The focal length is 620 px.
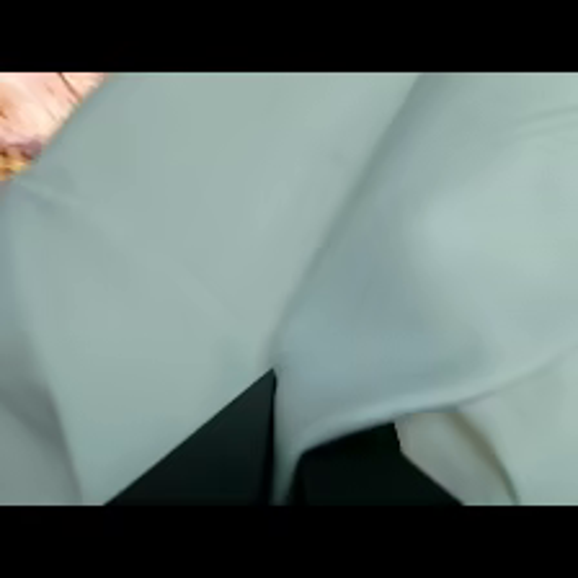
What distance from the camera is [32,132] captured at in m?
0.257

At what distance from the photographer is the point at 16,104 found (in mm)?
254

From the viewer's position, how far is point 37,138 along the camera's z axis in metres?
0.258
